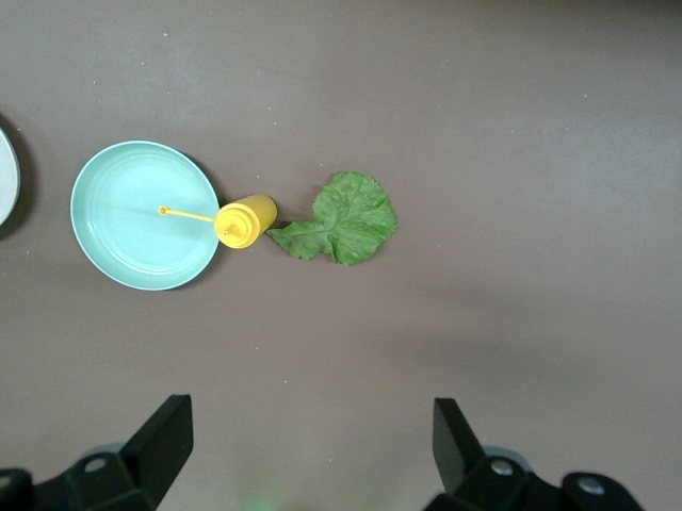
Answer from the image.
Query: Where along the depth axis is the surface at [396, 146], counting from the camera?
Result: 54.4cm.
Query: From the surface at [318, 128], how far is the surface at [226, 355]?
Result: 35.1cm.
Query: Next, the distance between the surface at [396, 146] and the surface at [418, 322].
Result: 24.8cm.
Query: Quick one: depth of the surface at [554, 196]?
Result: 55.5cm.
Query: Is the surface at [226, 355] more distant from the camera than 40cm? True or false?
Result: True.
Query: Does the surface at [318, 128] appear closer to the camera than the surface at [308, 422] in this picture? True or false?
Result: True.
Query: what is distance of the surface at [418, 322] to the camera
Result: 59.4cm.
Query: need distance the surface at [305, 254] to the surface at [554, 196]
Result: 34.7cm.
